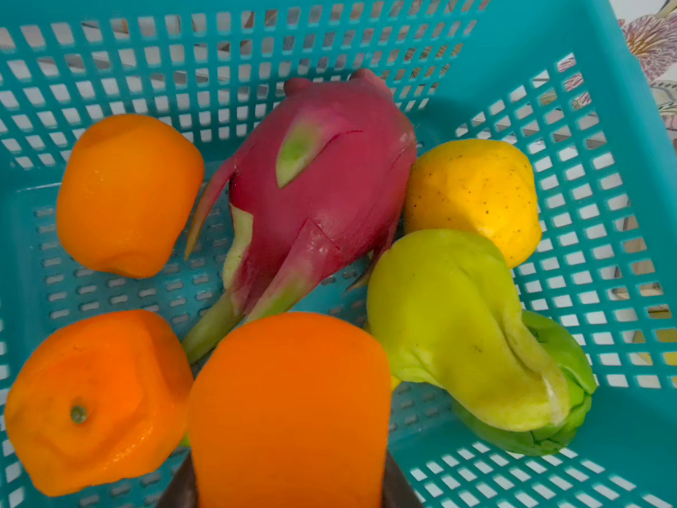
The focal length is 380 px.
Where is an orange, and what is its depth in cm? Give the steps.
Position in the image: (132, 178)
Opposite edges: (97, 270), (155, 118)
Span in pixels = sqrt((155 - 97)^2 + (270 - 118)^2) = 163 px
Actual span ≈ 6.8 cm
Depth = focal length * actual span / span in pixels = 380 * 6.8 / 163 = 15.9 cm
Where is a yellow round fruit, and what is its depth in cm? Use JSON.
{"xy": [471, 183], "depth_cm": 19.2}
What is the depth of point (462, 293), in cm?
15.2
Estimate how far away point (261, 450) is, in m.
0.077
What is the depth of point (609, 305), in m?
0.202
